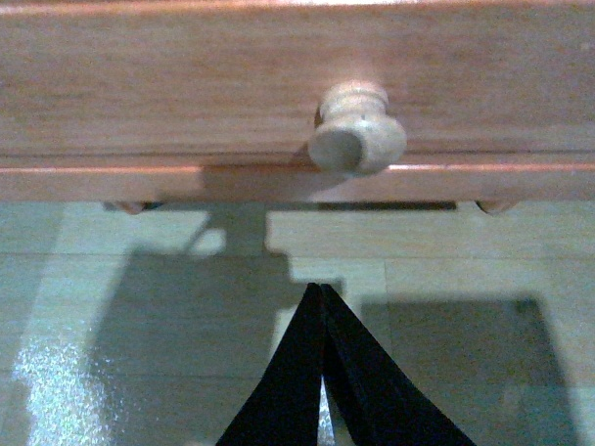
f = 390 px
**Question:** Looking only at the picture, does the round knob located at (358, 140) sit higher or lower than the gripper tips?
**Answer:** Higher.

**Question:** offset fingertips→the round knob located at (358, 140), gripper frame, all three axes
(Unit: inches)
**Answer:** Right: 0.4 inches, then up: 1.5 inches, then forward: 0.5 inches.

